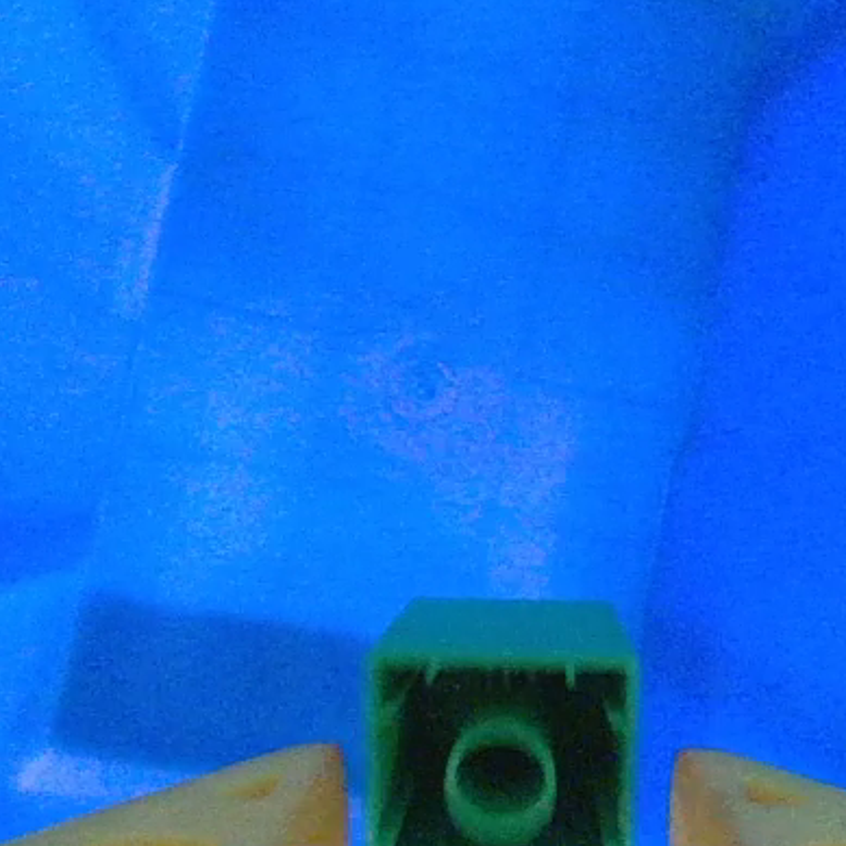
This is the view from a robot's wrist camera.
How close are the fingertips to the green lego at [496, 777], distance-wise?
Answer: Around 0.3 cm, I'd say.
